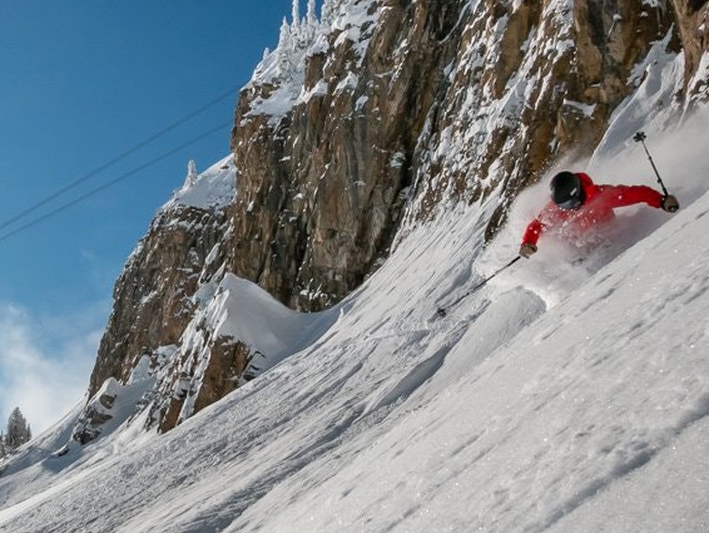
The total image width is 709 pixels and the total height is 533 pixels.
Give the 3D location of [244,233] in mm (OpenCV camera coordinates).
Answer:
(-8396, -2493, 50314)

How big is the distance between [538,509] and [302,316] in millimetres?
28983

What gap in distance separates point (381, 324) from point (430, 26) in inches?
992

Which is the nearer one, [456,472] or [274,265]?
[456,472]

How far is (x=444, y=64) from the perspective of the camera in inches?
1455

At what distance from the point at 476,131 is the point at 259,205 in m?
26.7

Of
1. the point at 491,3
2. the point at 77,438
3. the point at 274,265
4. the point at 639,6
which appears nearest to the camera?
the point at 639,6

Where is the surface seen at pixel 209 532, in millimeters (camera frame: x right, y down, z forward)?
(-1861, 3415, 8431)

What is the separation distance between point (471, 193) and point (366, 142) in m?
15.4

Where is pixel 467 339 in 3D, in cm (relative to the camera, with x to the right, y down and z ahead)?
(200, 129, 1173)

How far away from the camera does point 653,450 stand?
2.68m

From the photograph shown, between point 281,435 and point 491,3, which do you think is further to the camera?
point 491,3

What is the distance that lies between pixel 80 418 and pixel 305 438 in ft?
175

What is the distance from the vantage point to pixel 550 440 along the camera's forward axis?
3.34 m

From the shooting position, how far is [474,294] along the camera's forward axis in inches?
588

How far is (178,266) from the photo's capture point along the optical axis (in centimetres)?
7558

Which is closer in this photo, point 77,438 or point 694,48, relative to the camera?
point 694,48

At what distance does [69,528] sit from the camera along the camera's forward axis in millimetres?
12973

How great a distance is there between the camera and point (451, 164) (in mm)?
27998

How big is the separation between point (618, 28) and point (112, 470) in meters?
18.4

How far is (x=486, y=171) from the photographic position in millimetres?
24042

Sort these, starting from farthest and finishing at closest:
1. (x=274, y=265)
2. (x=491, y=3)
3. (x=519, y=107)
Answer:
(x=274, y=265) → (x=491, y=3) → (x=519, y=107)

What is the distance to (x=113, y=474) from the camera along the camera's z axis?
52.4 feet
